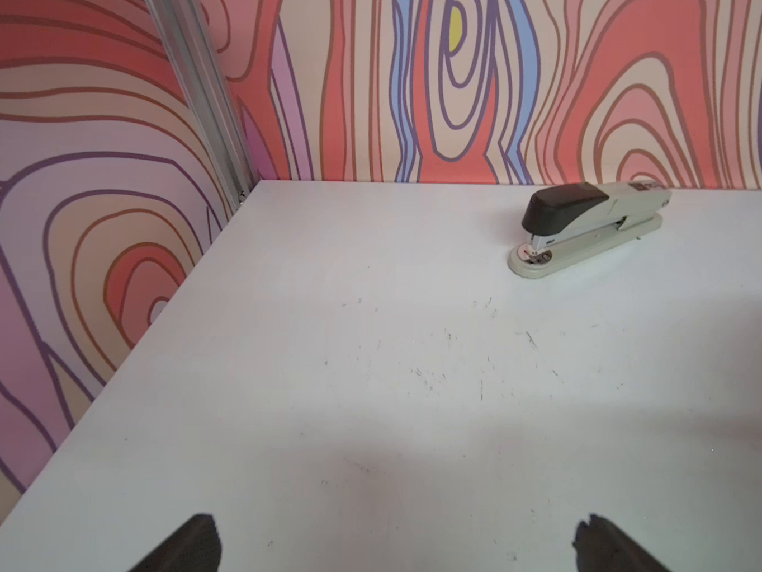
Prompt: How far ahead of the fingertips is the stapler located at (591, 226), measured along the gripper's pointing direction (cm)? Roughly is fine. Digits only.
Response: 24

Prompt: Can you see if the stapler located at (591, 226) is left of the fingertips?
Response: no

